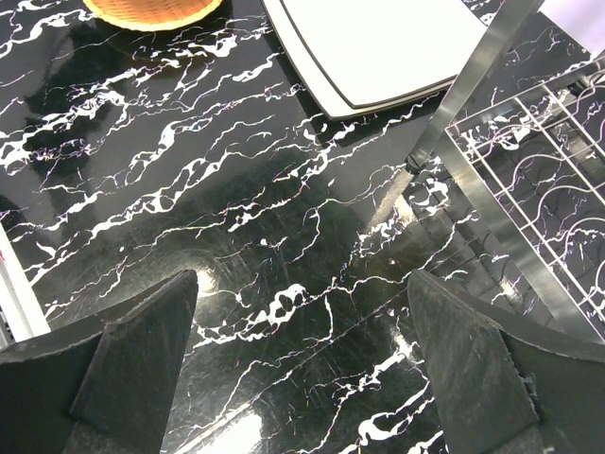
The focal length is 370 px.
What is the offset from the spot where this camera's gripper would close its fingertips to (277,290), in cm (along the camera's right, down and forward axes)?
(-2.5, 3.6, 19.5)

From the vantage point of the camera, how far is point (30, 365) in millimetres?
60

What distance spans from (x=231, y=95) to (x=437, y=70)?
23.6cm

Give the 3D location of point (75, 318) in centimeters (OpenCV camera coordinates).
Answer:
(-20.3, 7.7, 32.2)

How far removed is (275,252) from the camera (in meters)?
0.358

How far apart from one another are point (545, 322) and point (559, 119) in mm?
253

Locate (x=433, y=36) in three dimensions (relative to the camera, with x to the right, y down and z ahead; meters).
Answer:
(0.150, -0.230, 0.434)

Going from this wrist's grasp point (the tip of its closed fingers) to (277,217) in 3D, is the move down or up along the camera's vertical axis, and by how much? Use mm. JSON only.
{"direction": "up", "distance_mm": 33}

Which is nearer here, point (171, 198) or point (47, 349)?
point (47, 349)

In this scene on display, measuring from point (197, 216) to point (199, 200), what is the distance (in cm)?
1.8

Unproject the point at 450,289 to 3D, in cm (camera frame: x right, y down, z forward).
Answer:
(4.5, 1.8, 11.6)

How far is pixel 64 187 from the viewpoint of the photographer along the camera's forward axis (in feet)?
1.200

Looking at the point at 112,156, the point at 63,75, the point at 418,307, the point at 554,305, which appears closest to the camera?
the point at 418,307

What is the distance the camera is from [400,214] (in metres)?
0.382

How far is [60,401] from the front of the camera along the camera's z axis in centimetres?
6.7

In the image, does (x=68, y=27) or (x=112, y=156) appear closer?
(x=112, y=156)

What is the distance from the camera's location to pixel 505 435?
0.078m

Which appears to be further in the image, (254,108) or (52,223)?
(254,108)

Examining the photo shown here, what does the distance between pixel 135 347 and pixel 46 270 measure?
30.7 centimetres

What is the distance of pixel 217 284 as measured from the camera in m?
0.342

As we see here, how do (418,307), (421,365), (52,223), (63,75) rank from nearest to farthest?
(418,307), (421,365), (52,223), (63,75)

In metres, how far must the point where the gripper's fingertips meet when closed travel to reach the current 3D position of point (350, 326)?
0.204

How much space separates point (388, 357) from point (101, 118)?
15.08 inches

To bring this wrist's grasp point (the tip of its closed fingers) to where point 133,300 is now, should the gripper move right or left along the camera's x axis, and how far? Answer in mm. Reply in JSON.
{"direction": "left", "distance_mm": 49}

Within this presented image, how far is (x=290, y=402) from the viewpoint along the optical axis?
310 millimetres

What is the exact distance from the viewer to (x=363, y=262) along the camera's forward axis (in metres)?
0.360

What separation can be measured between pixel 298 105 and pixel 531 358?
39.5 cm
